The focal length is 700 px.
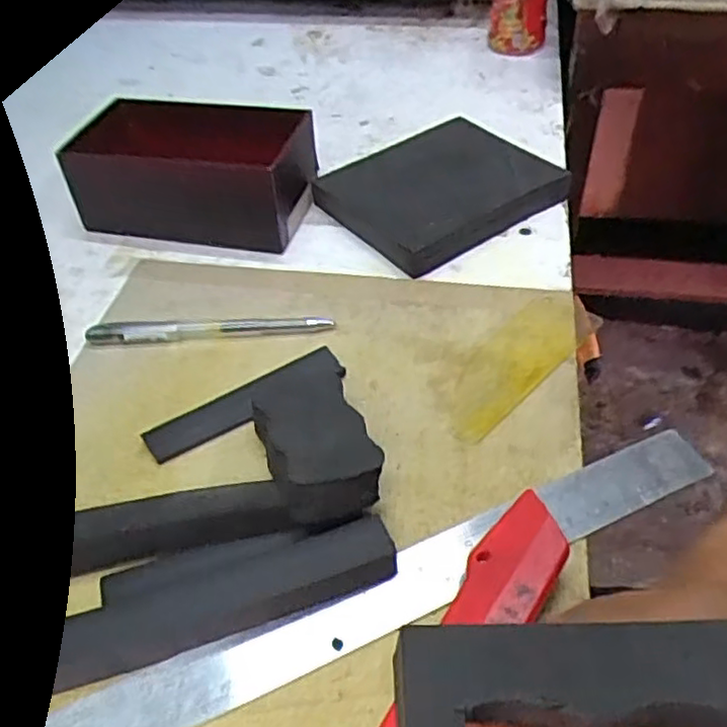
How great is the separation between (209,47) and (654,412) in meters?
0.960

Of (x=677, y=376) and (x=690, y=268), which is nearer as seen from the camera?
(x=690, y=268)

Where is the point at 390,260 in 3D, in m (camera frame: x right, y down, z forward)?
(0.018, -0.068, 0.467)

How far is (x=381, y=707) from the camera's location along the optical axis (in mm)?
260

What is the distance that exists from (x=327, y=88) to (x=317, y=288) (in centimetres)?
33.0

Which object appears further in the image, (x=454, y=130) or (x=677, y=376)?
(x=677, y=376)

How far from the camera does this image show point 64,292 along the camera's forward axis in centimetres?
47.9

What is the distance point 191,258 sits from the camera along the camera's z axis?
48.4cm

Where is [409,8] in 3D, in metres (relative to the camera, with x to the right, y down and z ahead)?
(0.057, -0.439, 0.866)

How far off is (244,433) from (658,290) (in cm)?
91.7

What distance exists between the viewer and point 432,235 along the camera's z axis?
1.479 feet

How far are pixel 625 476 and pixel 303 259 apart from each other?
254 millimetres

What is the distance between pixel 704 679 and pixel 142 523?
0.232 meters

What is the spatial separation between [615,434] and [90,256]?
3.316 ft

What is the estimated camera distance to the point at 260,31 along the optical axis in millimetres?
864

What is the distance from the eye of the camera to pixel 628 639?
15.0 cm

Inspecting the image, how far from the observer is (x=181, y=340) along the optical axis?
41.4 centimetres

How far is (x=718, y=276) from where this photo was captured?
106.7 cm

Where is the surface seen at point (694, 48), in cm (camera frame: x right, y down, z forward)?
(27.3, -26.0, 57.7)

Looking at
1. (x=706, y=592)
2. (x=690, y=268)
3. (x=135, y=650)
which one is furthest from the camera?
(x=690, y=268)

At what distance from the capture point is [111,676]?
0.892 feet

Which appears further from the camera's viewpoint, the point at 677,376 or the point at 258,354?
the point at 677,376

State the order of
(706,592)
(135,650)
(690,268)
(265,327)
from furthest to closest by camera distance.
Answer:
(690,268), (265,327), (135,650), (706,592)
